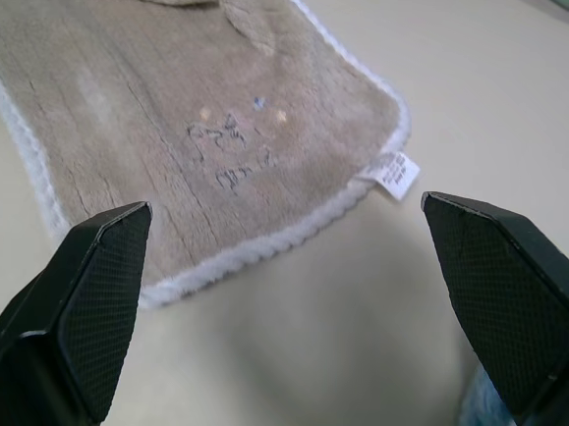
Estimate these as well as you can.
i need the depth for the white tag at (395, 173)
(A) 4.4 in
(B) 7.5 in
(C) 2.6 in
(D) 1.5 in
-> B
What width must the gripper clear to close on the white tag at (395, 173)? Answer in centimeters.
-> 2.0 cm
